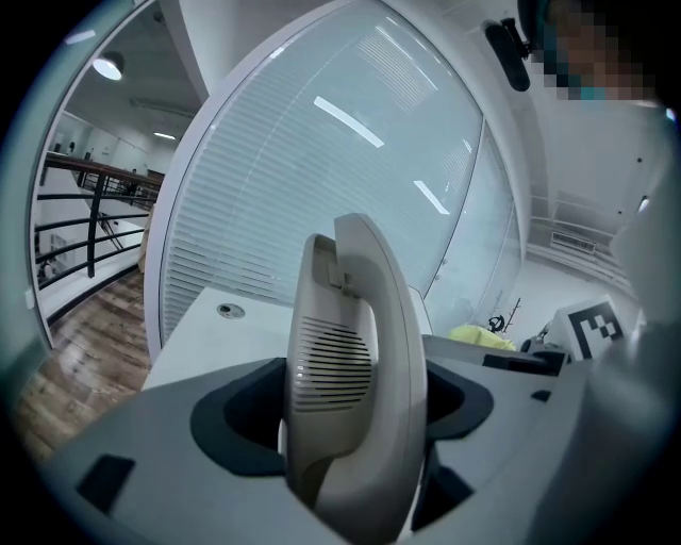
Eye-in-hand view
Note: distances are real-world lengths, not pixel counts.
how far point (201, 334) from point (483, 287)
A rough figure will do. ~189 cm
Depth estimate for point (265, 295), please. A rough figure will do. Somewhere near 46 cm.
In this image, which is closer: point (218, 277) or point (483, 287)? Should be point (218, 277).
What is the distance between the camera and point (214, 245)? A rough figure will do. It's about 36 cm away.
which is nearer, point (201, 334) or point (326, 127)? Point (201, 334) is the nearer one.
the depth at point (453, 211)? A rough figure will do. Maybe 70 cm.
